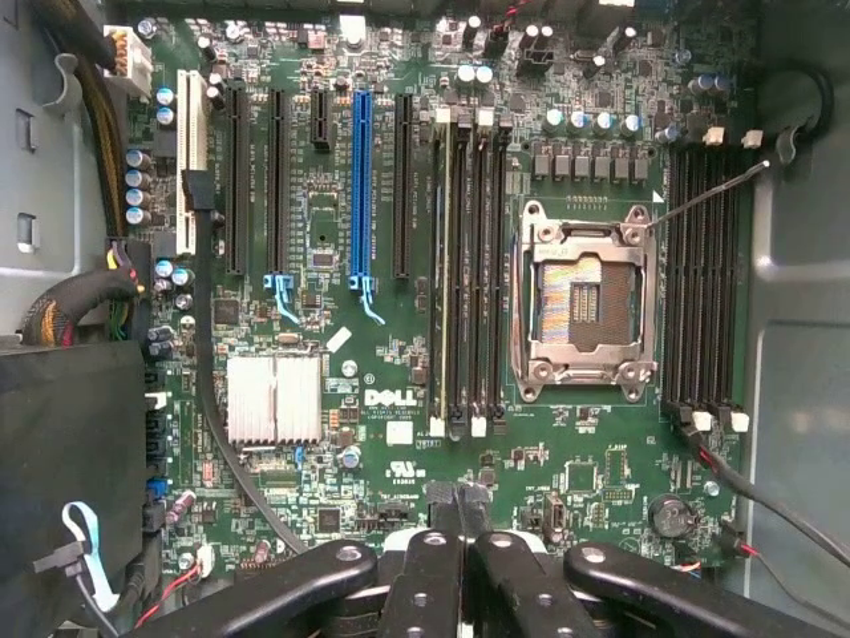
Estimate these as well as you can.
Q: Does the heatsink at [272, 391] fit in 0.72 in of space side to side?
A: No
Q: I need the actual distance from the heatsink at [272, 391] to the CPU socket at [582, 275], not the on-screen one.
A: 16.6 cm
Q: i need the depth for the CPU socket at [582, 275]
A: 26.9 cm
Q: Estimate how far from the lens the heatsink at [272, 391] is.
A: 25.6 cm
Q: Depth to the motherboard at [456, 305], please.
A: 26.5 cm
